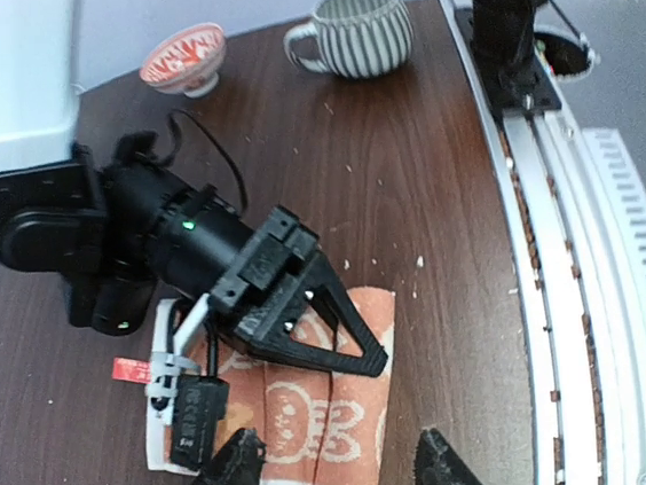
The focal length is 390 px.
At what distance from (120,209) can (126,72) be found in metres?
0.57

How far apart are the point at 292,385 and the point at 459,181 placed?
0.20m

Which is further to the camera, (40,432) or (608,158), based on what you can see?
(40,432)

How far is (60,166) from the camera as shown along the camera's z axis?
146 millimetres

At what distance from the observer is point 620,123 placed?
0.874ft

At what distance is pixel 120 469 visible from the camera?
245mm

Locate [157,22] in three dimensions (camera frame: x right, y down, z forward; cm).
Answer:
(-28.0, -37.0, 53.7)

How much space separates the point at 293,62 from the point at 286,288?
324 mm

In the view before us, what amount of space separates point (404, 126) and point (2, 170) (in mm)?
303

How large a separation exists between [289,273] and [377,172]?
14.1 centimetres

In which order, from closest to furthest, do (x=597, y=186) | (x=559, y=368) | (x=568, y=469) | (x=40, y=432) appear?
(x=568, y=469), (x=559, y=368), (x=597, y=186), (x=40, y=432)

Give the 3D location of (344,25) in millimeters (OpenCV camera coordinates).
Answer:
(18, -198, 315)

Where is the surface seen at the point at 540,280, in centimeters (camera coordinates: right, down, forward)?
(14.9, 2.6, 23.5)

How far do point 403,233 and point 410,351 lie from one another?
0.09 m

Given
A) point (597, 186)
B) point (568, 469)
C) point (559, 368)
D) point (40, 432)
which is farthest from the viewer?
point (40, 432)

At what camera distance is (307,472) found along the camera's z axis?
207 mm

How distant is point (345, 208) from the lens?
304 mm

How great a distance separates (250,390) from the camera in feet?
0.78

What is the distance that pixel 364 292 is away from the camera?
25.4cm

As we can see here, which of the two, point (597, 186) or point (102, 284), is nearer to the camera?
point (102, 284)

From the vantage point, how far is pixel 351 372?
215 mm

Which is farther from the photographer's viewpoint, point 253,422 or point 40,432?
point 40,432

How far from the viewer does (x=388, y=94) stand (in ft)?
1.16
